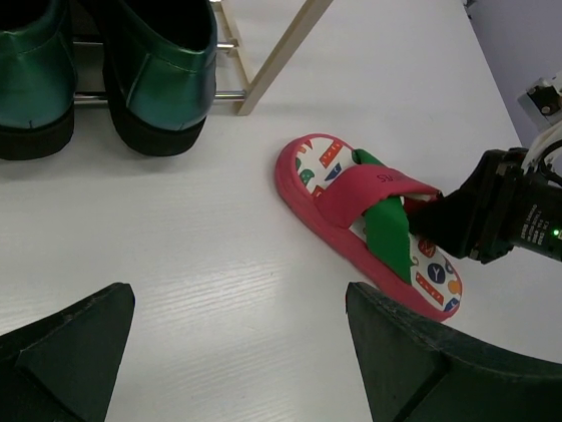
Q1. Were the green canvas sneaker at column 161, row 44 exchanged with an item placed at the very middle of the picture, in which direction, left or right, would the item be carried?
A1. left

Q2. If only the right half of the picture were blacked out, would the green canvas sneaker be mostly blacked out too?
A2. no

